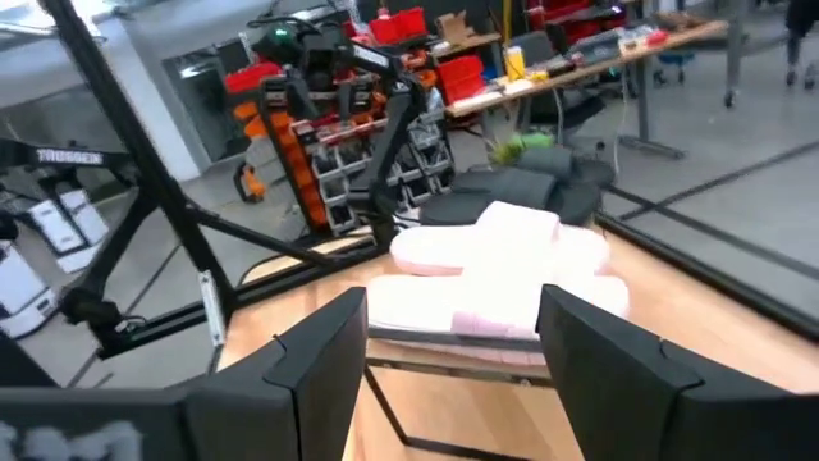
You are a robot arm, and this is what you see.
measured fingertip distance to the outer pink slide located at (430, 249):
39.4 cm.
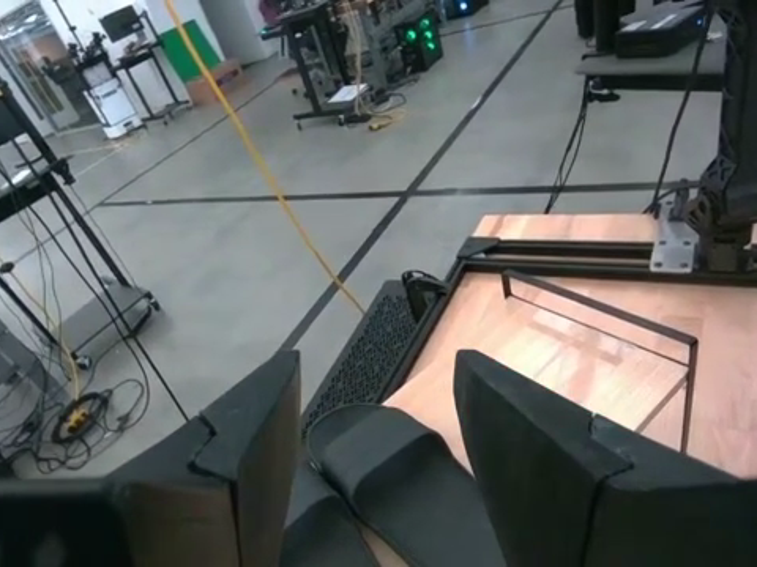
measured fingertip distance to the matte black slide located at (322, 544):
32.3 cm.
